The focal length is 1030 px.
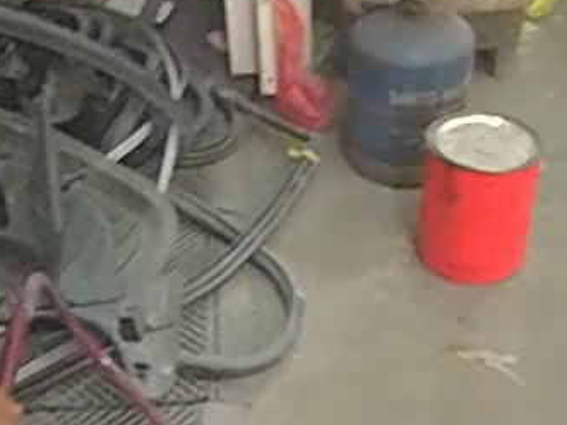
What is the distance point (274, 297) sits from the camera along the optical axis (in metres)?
1.488

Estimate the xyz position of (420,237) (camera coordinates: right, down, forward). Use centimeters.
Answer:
(20.7, 3.7, 155.0)

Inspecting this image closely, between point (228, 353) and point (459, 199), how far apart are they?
392mm

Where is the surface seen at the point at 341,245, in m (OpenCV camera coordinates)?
(0.088, 0.051, 1.562)

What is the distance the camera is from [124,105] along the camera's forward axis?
1694 mm

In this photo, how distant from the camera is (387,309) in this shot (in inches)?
57.68

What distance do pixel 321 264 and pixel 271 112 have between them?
1.345 ft

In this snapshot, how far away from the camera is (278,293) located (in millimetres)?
1495

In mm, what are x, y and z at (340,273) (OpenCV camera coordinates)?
(83, 89, 1513)

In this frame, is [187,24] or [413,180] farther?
[187,24]

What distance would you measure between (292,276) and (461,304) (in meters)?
0.249

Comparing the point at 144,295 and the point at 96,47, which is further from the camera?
the point at 96,47

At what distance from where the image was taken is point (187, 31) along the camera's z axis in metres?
2.078

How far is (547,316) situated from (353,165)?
428mm

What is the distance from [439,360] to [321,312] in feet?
0.574

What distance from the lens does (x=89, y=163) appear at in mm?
1503

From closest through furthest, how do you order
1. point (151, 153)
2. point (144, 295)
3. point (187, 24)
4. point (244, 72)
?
point (144, 295) → point (151, 153) → point (244, 72) → point (187, 24)

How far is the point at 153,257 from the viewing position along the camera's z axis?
4.874 ft

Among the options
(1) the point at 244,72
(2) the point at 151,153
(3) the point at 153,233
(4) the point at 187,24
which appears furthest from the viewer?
(4) the point at 187,24

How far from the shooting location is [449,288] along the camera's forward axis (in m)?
1.521

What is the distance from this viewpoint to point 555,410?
1.332m

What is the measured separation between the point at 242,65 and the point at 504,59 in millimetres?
486
